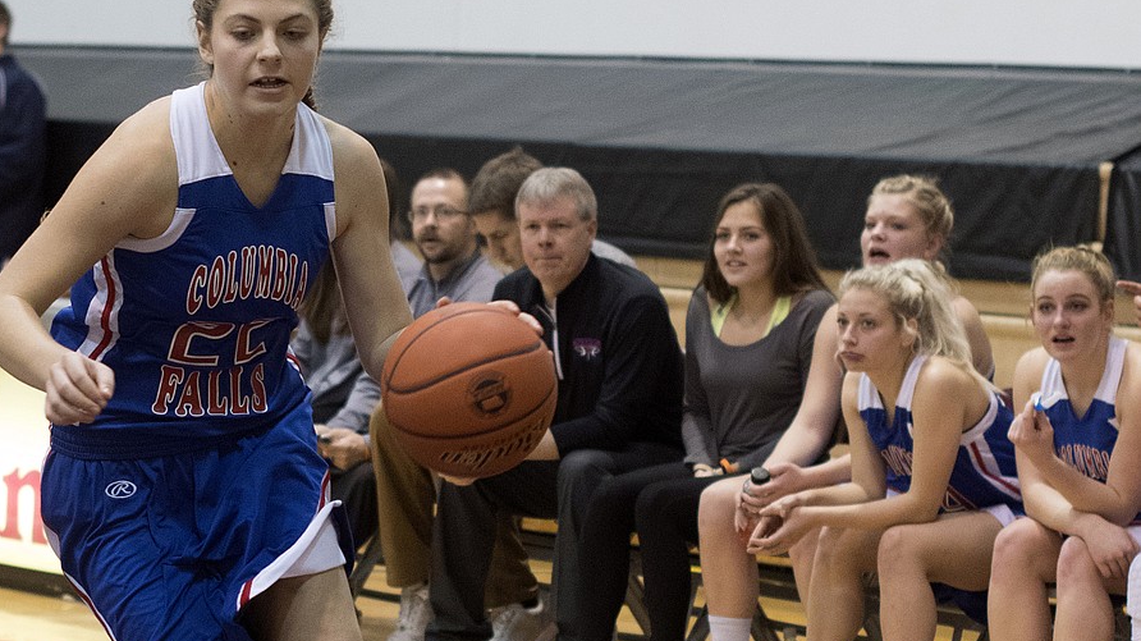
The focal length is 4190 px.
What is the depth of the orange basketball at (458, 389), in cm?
722.7
